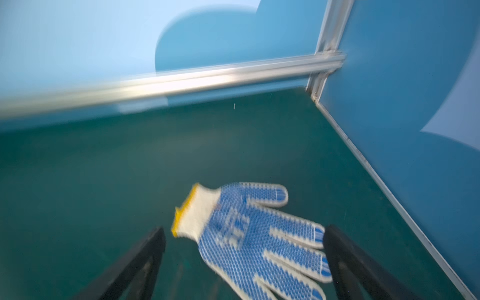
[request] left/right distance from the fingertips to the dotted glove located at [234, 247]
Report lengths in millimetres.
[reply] Best guess: 8 mm left.
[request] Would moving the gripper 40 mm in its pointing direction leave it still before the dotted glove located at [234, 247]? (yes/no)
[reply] Yes
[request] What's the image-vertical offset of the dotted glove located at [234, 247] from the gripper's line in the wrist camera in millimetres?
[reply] Moving 137 mm down aligns it.
